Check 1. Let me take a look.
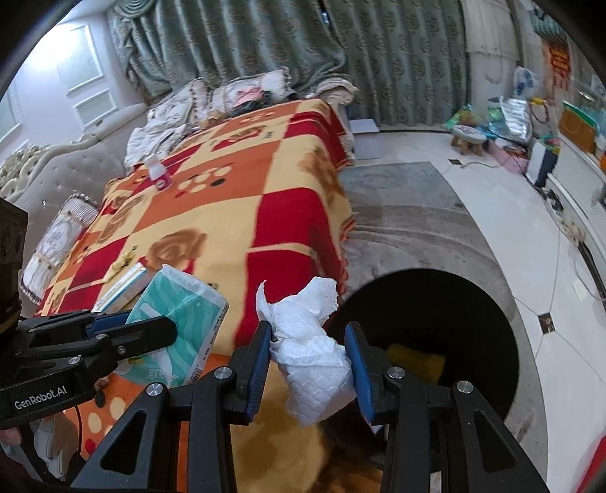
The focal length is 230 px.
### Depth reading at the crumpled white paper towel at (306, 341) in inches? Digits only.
4

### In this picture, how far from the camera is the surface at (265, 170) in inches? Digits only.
16

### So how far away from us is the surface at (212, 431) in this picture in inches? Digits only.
2

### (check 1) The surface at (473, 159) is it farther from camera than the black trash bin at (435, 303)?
Yep.

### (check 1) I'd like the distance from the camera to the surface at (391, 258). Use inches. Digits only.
33

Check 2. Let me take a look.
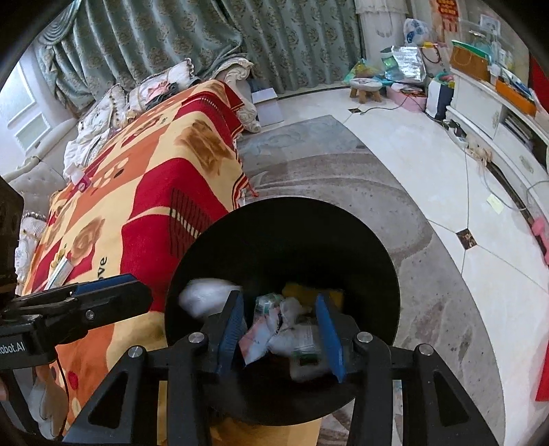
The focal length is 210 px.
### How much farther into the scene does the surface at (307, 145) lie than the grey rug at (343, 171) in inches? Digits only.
7

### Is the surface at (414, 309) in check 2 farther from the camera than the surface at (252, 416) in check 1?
Yep.

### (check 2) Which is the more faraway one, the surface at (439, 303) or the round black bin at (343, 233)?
surface at (439, 303)

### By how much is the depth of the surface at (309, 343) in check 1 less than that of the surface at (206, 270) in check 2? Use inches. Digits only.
5

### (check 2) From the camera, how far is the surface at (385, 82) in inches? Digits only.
45

